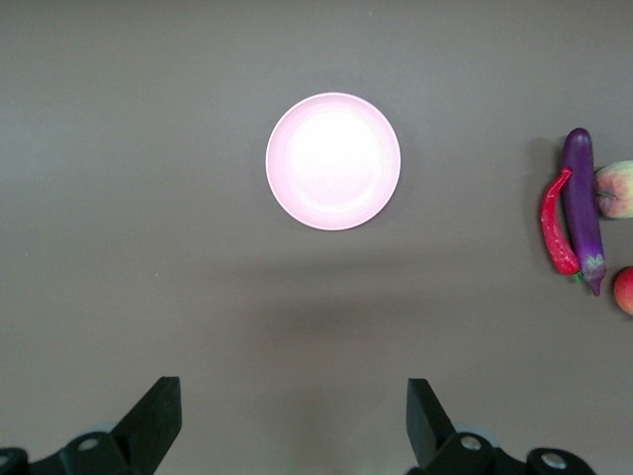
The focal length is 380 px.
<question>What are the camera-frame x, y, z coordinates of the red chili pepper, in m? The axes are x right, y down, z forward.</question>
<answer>(0.363, 0.024, 0.564)</answer>
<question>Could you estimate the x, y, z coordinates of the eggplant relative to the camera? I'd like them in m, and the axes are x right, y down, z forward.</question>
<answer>(0.368, -0.070, 0.539)</answer>
